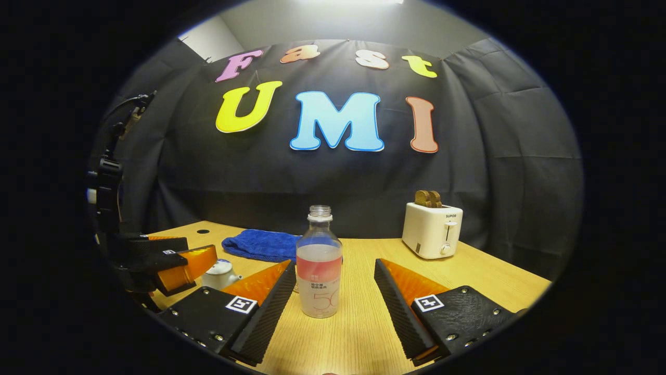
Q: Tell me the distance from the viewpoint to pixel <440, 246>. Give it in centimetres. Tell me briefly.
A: The z-distance from the camera to pixel <440, 246> is 36.5 cm.
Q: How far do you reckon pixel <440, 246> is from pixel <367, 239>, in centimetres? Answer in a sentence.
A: Pixel <367, 239> lies at a distance from pixel <440, 246> of about 29.4 cm.
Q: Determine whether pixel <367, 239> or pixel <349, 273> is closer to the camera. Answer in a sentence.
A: When pixel <367, 239> and pixel <349, 273> are compared by distance to the camera, the closer is pixel <349, 273>.
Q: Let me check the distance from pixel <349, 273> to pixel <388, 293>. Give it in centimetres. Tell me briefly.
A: The straight-line distance between pixel <349, 273> and pixel <388, 293> is 28.9 cm.
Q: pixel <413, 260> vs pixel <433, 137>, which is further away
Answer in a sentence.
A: Of the pair pixel <413, 260> and pixel <433, 137>, the one farther out is pixel <433, 137>.
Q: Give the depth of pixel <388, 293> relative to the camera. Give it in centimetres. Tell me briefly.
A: The distance from the camera to pixel <388, 293> is 9.6 cm.
